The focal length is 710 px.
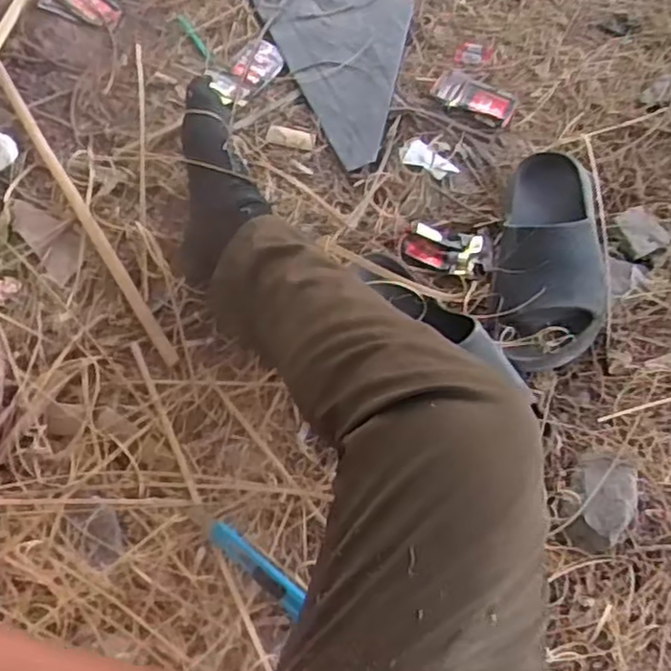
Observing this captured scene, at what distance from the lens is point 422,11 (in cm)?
96.4

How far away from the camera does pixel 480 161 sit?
87.9 centimetres

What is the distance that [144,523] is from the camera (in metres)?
0.721

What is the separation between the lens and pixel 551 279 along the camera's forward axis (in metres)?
0.724

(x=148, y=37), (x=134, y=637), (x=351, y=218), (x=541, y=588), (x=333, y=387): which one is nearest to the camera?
(x=541, y=588)

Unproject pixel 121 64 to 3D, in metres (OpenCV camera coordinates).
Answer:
(-0.275, -0.348, 0.913)

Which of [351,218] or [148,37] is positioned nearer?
[351,218]

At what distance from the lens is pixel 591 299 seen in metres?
0.720

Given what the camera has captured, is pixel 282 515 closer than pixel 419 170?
Yes

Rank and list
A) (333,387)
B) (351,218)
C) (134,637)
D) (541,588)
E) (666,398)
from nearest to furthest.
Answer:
(541,588), (333,387), (134,637), (666,398), (351,218)

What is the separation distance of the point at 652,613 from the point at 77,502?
57.5 cm

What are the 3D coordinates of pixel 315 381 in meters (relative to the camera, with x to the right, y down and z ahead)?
(-0.017, 0.039, 0.599)

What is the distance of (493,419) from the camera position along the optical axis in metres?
0.457

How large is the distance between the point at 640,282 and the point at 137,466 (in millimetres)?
586

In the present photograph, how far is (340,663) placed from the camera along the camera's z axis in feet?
1.371

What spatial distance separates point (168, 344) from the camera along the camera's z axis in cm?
78.3

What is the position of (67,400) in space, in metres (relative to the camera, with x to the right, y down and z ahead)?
(-0.291, 0.070, 0.772)

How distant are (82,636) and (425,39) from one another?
82.0 cm

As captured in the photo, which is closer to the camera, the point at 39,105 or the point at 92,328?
the point at 92,328

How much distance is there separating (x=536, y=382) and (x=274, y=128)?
0.446 m

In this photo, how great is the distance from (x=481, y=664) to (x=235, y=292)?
0.444 m

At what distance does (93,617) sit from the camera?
683 mm

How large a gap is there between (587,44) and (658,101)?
4.91 inches
